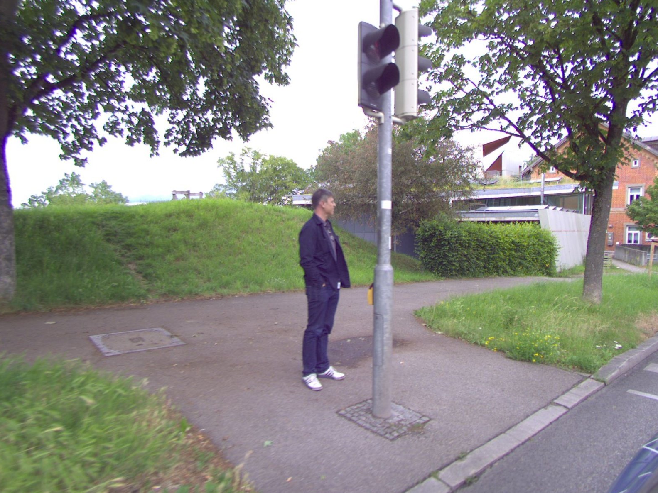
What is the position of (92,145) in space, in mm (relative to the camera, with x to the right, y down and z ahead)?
(-5630, -2314, 9738)

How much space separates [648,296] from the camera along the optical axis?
953cm

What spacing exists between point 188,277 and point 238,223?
3.82 metres

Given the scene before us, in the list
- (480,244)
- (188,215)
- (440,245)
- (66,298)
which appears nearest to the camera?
(66,298)

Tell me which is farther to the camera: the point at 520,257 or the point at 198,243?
the point at 520,257

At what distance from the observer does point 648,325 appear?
6.98 m

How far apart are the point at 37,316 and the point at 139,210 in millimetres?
5954

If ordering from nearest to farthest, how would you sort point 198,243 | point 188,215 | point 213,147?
point 213,147 < point 198,243 < point 188,215

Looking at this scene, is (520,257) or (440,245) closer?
(440,245)

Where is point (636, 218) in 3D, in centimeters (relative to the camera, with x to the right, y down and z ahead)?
(2718, -236, 3672)

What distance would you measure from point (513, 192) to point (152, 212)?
983 inches

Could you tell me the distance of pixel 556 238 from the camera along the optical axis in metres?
19.4

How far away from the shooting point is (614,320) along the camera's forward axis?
273 inches

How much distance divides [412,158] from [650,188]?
25.9 meters

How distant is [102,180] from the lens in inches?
2806

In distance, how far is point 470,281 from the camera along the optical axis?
12486 millimetres

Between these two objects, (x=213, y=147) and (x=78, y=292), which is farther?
(x=213, y=147)

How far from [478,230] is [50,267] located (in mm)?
12651

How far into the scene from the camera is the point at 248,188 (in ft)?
182

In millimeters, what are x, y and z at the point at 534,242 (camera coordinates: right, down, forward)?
(8833, -171, 17830)

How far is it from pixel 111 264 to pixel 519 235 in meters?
14.4

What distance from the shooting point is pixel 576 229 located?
2411 cm

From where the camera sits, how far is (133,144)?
10267mm
